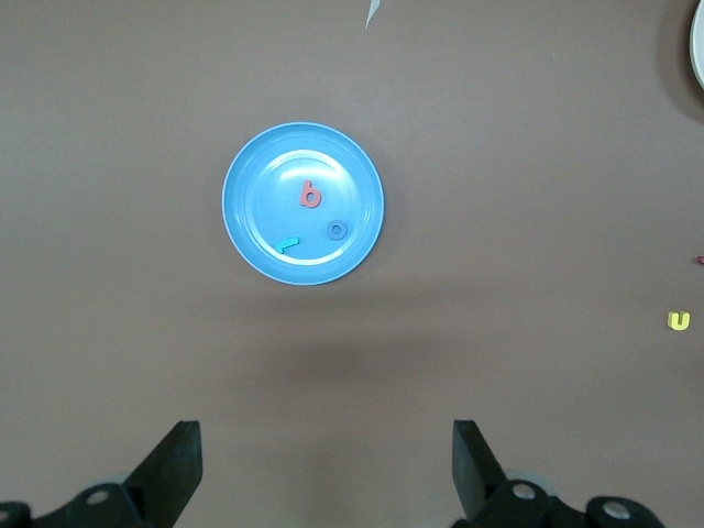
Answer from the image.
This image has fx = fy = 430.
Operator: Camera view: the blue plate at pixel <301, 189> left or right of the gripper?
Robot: left
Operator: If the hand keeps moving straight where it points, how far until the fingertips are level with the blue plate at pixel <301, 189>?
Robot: 38.2 cm
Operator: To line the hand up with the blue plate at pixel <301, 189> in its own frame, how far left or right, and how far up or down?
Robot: left by 5.7 cm, then up by 12.8 cm
